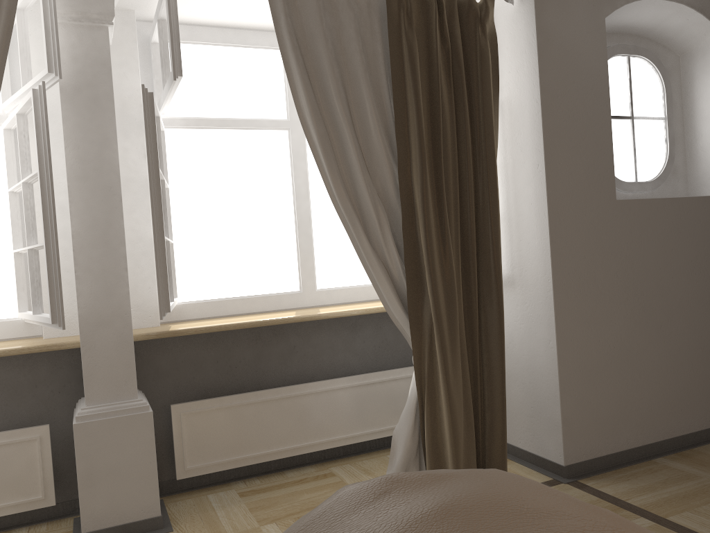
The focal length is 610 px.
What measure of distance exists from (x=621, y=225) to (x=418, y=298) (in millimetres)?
1095

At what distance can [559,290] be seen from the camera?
9.07 feet

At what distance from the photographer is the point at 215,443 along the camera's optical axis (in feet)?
9.61

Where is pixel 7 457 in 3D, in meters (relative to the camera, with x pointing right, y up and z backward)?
(-1.46, -0.80, -2.59)

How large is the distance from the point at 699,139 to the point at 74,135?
10.3ft

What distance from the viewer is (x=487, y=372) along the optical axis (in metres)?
2.73

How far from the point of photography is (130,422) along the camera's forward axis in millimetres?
2493

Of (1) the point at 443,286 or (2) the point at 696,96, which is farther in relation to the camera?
(2) the point at 696,96

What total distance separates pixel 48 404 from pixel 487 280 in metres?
2.03

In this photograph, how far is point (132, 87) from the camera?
9.51 ft

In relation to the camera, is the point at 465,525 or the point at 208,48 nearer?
the point at 465,525

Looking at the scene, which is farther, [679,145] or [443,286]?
[679,145]

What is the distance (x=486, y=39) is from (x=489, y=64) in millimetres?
115

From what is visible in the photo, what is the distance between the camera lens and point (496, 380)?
106 inches

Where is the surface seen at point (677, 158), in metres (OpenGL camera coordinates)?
(1.79, 0.60, -3.42)

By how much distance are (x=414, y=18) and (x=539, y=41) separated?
1.91 ft

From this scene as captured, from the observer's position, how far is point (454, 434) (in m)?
2.53

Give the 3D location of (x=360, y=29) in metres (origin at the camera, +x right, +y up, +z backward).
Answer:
(0.02, 0.99, -2.57)

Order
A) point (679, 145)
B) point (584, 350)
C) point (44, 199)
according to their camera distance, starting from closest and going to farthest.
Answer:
point (44, 199)
point (584, 350)
point (679, 145)

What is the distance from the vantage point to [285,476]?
3060mm

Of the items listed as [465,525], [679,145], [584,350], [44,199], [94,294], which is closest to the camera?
[465,525]

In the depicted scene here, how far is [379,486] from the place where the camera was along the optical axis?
519mm

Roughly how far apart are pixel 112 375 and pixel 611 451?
2264mm
